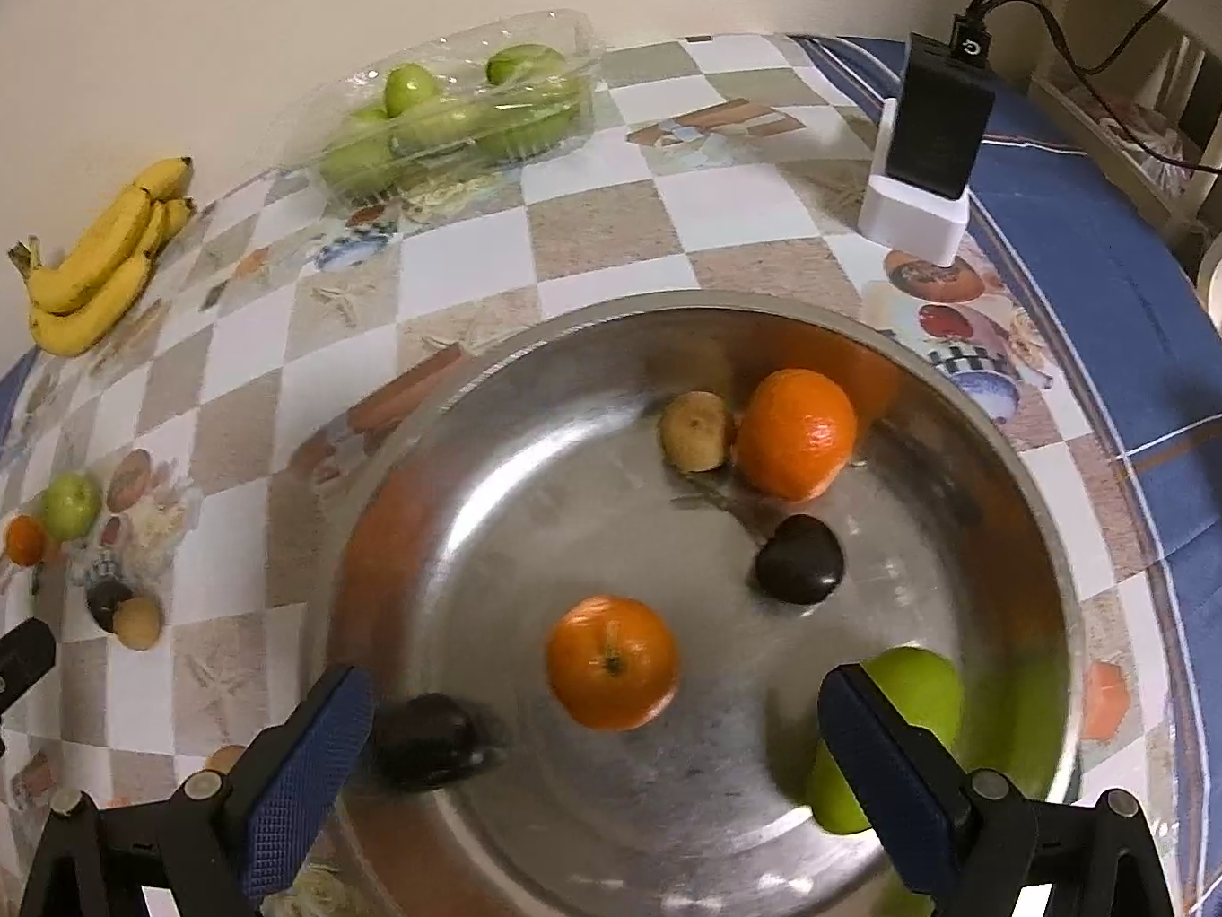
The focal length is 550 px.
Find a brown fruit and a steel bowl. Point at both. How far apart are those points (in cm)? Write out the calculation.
Brown fruit: at (693, 432), depth ≈ 16.8 cm
Steel bowl: at (505, 454), depth ≈ 19.0 cm
Offset across the image ≈ 6.2 cm
Depth offset = 19.0 - 16.8 = 2.2 cm
Straight-line distance = sqrt(offset across the image^2 + depth offset^2) = sqrt(6.2^2 + 2.2^2) = 6.6 cm
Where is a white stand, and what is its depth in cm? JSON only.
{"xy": [914, 220], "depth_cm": 18.9}
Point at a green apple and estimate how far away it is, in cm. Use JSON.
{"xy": [916, 696], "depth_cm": 11.8}
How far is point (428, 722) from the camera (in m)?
0.152
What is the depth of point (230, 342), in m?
0.261
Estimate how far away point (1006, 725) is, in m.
0.125
